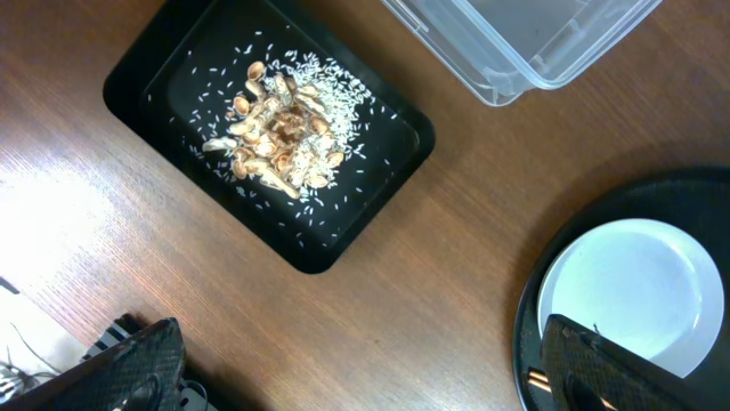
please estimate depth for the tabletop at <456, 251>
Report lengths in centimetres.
39.0 cm.
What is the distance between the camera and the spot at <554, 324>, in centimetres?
9.0 cm.
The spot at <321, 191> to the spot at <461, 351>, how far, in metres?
0.229 m.
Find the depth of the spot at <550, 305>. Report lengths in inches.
15.2 in.
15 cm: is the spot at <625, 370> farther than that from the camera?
No.
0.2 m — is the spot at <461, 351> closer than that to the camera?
No.
